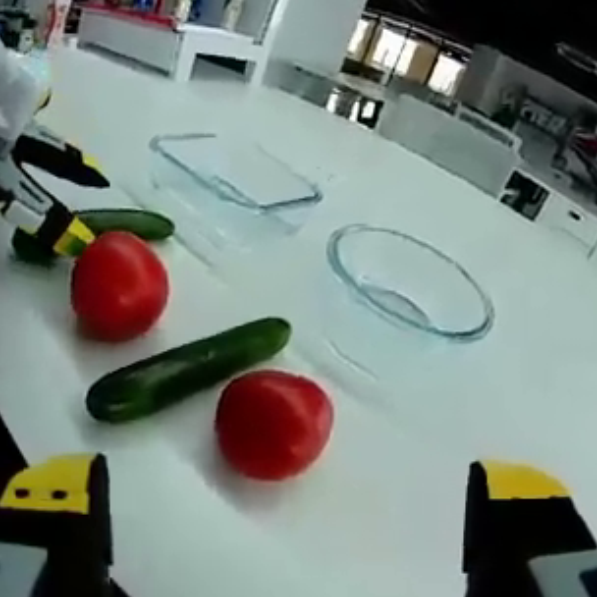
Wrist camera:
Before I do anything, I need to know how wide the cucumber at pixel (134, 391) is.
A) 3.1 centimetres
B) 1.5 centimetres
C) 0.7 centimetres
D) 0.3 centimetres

A) 3.1 centimetres

